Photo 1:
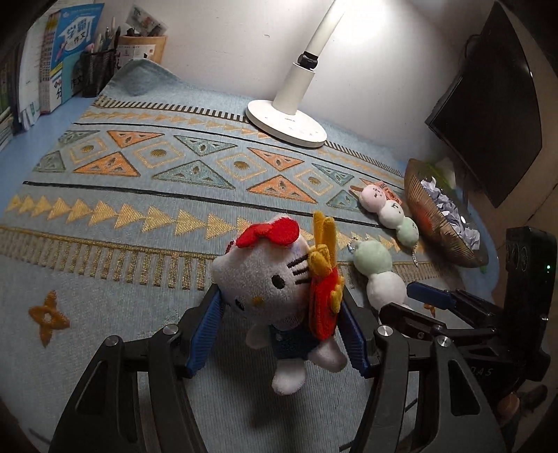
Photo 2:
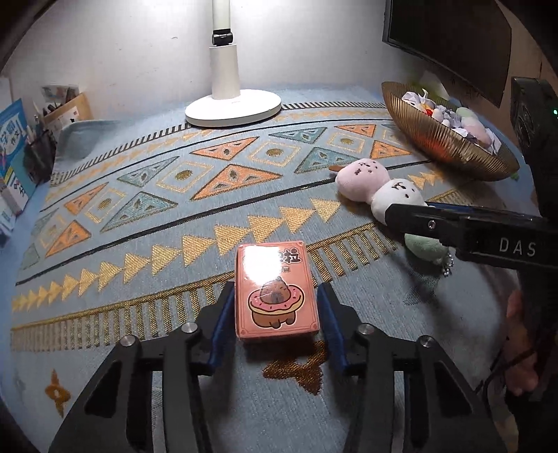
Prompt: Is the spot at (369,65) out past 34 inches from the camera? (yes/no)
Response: no

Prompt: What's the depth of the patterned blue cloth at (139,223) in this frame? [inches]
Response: 6.2

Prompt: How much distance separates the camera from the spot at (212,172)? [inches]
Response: 7.8

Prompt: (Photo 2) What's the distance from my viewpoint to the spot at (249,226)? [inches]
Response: 6.2

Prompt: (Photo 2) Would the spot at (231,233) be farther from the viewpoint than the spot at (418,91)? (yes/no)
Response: no

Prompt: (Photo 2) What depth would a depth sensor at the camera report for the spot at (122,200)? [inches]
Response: 6.9

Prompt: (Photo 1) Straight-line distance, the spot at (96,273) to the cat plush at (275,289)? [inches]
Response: 5.0

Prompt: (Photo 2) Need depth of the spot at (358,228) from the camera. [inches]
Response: 6.1

